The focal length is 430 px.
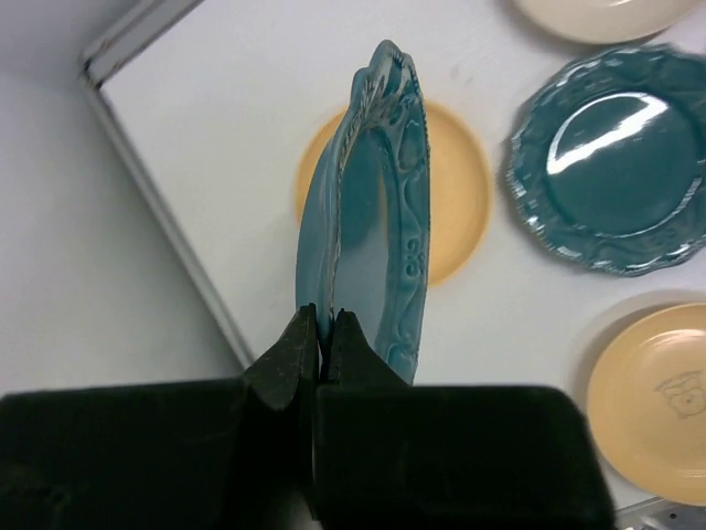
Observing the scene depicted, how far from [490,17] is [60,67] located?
19.83 inches

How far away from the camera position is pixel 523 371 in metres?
0.45

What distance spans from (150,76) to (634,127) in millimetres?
510

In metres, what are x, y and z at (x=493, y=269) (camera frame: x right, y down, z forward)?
(0.140, 0.005, 0.442)

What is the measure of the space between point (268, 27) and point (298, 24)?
33mm

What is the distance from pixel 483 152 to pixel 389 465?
0.41m

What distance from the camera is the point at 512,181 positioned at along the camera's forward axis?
41.0 cm

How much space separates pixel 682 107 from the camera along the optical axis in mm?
382

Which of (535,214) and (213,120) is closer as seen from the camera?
(535,214)

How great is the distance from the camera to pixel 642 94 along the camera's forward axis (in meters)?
0.39

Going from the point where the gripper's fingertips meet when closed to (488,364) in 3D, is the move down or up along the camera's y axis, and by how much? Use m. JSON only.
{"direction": "down", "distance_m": 0.087}

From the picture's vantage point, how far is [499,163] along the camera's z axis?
0.43 metres

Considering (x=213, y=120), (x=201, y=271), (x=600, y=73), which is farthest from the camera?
(x=201, y=271)

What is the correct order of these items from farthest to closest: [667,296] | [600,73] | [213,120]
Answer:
1. [213,120]
2. [667,296]
3. [600,73]

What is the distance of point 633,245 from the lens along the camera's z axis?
40.1 cm

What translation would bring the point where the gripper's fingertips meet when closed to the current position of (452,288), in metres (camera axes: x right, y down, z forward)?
(0.107, 0.006, 0.303)

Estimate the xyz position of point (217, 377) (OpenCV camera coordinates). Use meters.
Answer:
(-0.182, 0.145, 0.562)

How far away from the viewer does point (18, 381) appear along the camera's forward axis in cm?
35.5

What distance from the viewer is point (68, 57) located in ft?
1.70

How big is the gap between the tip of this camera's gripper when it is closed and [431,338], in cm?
33.3

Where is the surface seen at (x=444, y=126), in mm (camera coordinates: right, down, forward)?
(85, -136, 422)

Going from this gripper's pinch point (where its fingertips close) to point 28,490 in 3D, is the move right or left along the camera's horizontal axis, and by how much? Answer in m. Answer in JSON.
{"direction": "left", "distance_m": 0.016}

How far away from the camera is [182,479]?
0.03 m

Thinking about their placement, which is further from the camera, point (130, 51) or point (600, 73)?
point (130, 51)

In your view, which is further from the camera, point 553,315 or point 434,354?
point 434,354

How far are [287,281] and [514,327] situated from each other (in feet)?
0.82

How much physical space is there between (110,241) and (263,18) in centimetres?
31.2
